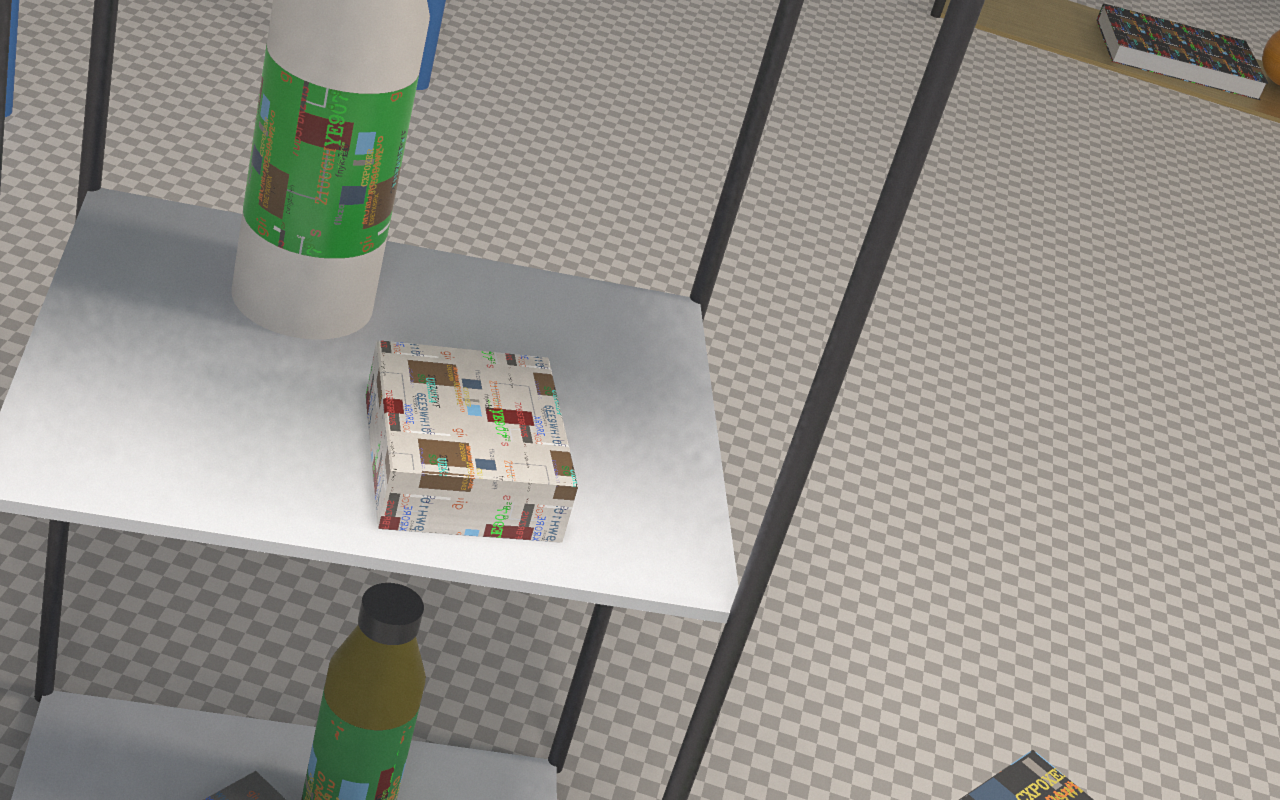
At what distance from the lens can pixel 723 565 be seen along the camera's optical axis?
2.375 feet

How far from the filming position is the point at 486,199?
1565 millimetres

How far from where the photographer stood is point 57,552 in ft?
3.107

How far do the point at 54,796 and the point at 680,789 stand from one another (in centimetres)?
37.5

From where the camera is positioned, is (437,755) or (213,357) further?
(437,755)

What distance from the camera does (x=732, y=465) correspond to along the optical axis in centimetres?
134.0

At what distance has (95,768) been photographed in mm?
972

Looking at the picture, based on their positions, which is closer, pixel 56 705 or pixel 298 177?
pixel 298 177

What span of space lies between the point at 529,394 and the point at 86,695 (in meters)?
0.409

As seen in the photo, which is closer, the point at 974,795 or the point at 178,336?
the point at 178,336

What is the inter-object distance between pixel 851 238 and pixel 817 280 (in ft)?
0.314

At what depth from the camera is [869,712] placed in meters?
1.161

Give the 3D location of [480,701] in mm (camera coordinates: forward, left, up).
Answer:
(1087, 92, -174)

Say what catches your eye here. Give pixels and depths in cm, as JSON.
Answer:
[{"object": "box", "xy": [468, 443], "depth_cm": 69.9}]

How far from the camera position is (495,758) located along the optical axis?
1.046 meters

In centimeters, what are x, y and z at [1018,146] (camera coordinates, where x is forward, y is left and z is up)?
(192.2, -38.7, 25.9)

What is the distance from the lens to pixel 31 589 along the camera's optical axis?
1072mm

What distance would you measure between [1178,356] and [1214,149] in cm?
49.5
